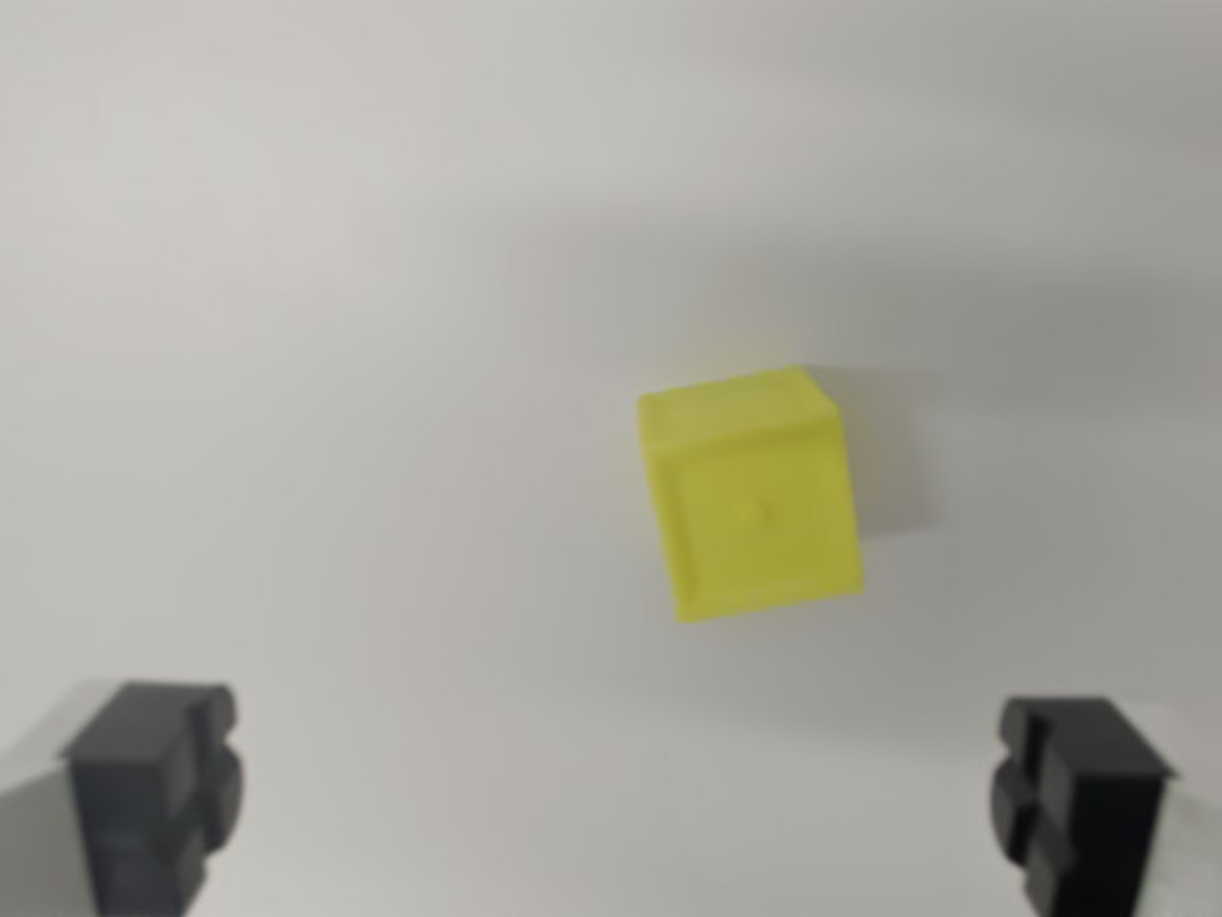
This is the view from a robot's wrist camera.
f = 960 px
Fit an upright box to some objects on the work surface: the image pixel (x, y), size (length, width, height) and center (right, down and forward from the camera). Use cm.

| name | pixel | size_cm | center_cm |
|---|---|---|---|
| yellow cube | [755, 509] | [5.9, 5.4, 5.0] | [4.1, 0.7, 29.1] |

